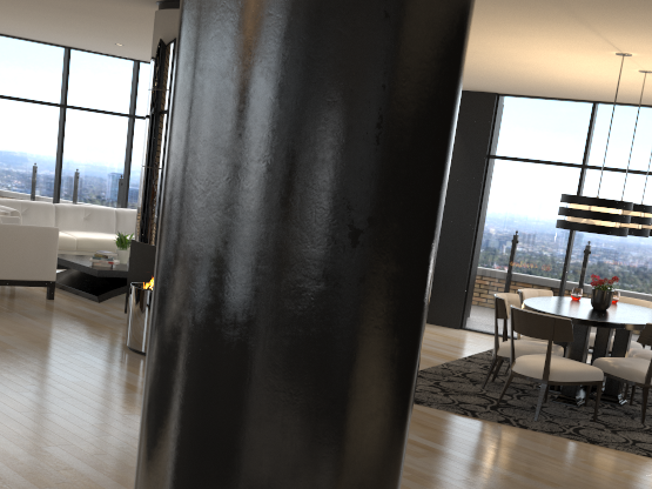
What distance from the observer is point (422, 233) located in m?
3.19

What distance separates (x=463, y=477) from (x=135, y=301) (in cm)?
351

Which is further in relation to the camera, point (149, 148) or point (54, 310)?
point (54, 310)

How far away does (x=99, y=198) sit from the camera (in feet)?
44.7

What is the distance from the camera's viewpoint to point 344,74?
304 centimetres

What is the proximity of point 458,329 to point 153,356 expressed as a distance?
9.40 metres

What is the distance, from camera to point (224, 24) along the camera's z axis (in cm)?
310

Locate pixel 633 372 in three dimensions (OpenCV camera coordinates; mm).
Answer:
(2406, 1000, 8164)

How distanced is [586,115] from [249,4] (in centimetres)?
937

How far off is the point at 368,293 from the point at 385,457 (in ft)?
1.77

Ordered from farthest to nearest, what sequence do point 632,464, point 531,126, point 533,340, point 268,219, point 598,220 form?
1. point 531,126
2. point 533,340
3. point 598,220
4. point 632,464
5. point 268,219

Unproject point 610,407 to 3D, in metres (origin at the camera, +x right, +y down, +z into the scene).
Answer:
(2.36, 1.35, 8.60)

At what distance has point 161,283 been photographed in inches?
128

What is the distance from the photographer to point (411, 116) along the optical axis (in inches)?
122

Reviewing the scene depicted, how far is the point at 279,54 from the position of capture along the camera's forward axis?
3045mm

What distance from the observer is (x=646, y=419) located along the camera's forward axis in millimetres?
8283

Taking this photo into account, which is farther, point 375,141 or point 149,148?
point 149,148

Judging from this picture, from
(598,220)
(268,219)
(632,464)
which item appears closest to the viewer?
(268,219)

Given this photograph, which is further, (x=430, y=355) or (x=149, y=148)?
(x=430, y=355)

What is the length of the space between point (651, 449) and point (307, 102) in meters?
5.10

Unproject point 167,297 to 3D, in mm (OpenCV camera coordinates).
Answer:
(-495, 166, 3228)

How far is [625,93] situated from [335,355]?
835 centimetres

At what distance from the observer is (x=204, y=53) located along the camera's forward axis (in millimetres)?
3141
